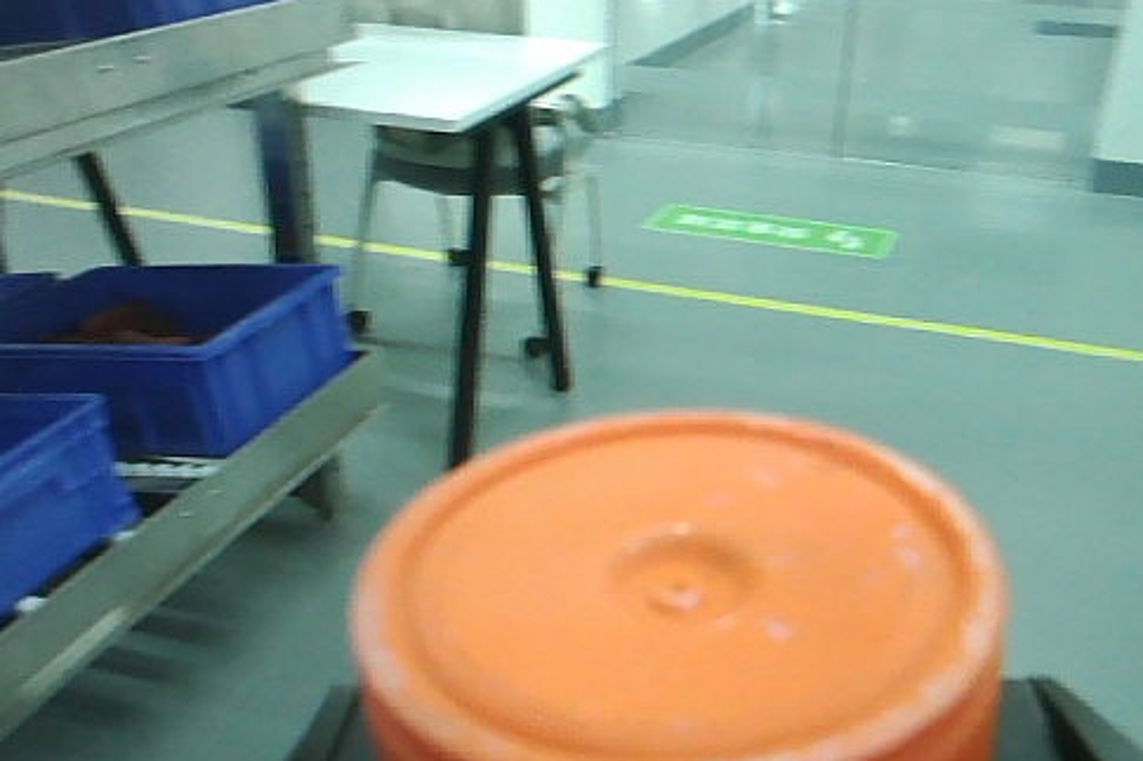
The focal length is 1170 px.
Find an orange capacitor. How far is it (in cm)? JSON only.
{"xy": [682, 672], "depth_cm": 7.3}
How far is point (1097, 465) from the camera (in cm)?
240.1
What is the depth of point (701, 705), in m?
0.071
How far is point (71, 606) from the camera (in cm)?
129.7
